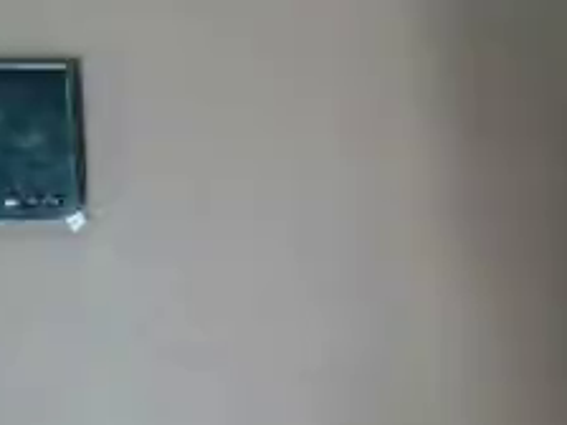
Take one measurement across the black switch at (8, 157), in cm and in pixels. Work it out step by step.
Real span: about 8.6 cm
Opposite edges: (8, 59), (8, 221)
Apparent span = 221 - 59 = 162 px
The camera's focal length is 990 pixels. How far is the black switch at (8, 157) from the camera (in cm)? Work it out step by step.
Distance = focal length * real span / apparent span = 990 * 8.6 / 162 = 52.6 cm
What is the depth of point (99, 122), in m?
0.536
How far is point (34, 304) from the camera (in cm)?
54.9
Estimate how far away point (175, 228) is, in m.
0.546
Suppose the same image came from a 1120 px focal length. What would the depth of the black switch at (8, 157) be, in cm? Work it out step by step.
Distance = focal length * real span / apparent span = 1120 * 8.6 / 162 = 59.5 cm
